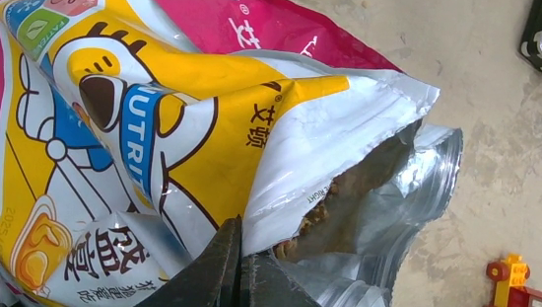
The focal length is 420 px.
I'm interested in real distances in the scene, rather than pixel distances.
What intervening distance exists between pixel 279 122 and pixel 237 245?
41 millimetres

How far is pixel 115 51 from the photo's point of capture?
177mm

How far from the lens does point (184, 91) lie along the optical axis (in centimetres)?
16.3

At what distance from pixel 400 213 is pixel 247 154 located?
3.76 inches

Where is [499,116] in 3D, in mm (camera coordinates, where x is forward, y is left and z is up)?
(600, -323, 51)

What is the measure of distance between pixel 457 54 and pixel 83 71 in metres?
0.512

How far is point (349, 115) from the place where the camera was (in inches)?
5.84

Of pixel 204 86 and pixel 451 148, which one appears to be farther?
pixel 451 148

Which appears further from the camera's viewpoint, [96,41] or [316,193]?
[96,41]

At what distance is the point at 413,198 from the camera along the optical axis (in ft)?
0.678

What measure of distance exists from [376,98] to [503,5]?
54.8 centimetres

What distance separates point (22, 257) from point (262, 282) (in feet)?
0.635

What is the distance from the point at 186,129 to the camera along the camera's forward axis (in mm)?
151

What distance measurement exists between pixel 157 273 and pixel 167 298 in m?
0.100

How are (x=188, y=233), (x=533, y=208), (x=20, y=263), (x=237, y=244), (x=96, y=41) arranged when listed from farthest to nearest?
(x=533, y=208), (x=20, y=263), (x=96, y=41), (x=188, y=233), (x=237, y=244)

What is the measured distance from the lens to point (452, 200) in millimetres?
569

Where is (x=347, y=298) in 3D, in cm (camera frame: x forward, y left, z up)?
(18.4, -3.3, -6.3)

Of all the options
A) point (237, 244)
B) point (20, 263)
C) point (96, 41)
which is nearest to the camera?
point (237, 244)

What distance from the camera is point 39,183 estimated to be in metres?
0.223

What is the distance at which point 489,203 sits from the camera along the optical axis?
0.603 meters

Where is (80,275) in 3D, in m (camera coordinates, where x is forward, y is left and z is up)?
(0.198, 0.091, -0.058)

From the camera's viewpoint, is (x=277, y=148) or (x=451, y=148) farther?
(x=451, y=148)

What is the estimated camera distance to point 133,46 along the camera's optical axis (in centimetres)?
17.8
